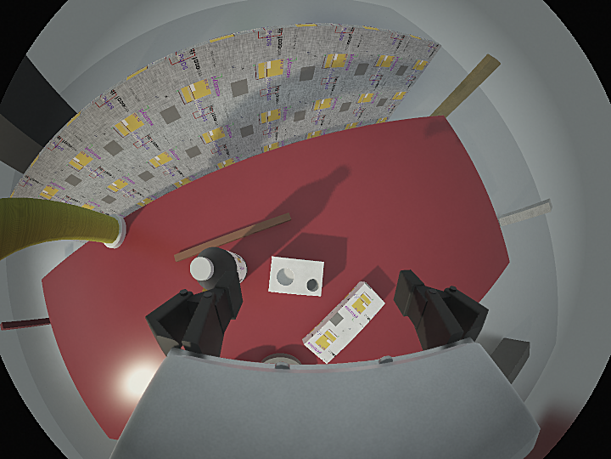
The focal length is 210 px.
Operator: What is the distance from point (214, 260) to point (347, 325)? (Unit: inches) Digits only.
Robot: 12
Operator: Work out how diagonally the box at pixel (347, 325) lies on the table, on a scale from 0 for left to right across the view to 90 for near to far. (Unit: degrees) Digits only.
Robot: 44
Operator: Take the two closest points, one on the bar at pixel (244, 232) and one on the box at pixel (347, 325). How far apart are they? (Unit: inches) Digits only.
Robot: 8
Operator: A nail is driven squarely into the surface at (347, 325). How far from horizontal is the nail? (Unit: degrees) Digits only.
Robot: 90
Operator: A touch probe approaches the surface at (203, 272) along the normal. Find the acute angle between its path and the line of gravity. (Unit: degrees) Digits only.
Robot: 1
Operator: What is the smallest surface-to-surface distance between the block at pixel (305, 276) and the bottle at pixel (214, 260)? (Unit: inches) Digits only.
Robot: 2
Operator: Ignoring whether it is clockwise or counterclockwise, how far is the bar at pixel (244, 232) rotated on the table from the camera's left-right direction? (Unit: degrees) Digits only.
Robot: 21
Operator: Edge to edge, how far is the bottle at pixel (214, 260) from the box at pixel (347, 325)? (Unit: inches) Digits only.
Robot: 7
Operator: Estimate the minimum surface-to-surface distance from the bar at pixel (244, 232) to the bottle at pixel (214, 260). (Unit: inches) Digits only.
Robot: 1
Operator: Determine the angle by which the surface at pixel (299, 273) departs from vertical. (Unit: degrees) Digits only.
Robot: 90
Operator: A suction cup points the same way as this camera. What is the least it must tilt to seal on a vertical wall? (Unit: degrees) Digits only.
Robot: 77
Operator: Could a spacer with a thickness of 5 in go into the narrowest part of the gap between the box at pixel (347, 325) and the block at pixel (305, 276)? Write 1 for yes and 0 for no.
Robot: 0
